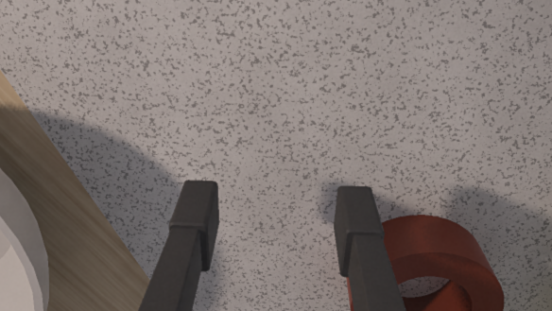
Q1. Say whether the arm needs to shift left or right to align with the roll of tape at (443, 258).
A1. Right.

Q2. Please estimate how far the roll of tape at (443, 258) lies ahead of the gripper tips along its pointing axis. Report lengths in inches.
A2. 0.3 in.

